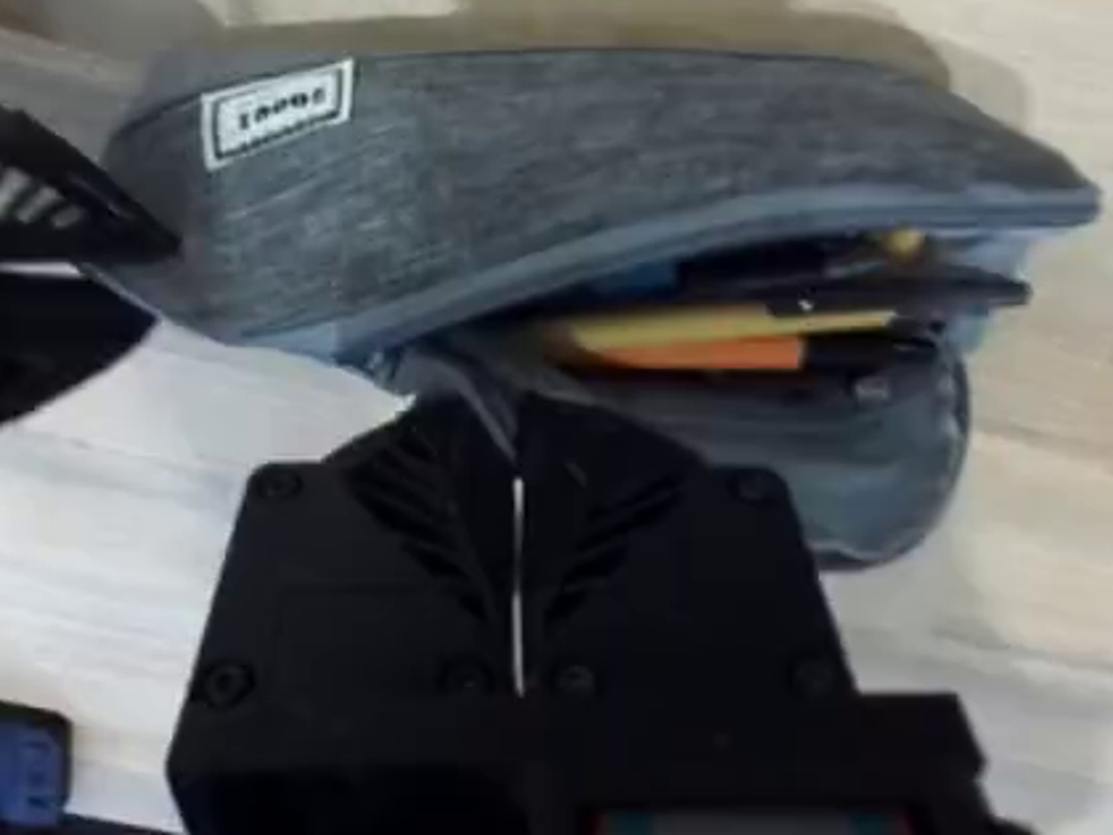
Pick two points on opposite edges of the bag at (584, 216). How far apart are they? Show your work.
True size ≈ 22.1 cm
Endpoints: (163, 61), (961, 355)
Size in the image = √((961 − 163)² + (355 − 61)²) = 850 px
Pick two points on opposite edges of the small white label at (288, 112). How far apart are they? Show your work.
True size ≈ 3.6 cm
Endpoints: (205, 132), (350, 98)
Size in the image = √((350 − 205)² + (132 − 98)²) = 149 px
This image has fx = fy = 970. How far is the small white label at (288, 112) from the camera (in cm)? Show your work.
Distance from the camera = focal length × true size / size in the image = 970 × 3.6 / 149 = 23.4 cm
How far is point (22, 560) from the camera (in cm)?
36.5
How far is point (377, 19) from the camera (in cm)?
25.5
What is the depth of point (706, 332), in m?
0.250
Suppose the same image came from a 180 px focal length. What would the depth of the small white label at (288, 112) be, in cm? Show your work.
Distance from the camera = focal length × true size / size in the image = 180 × 3.6 / 149 = 4.3 cm
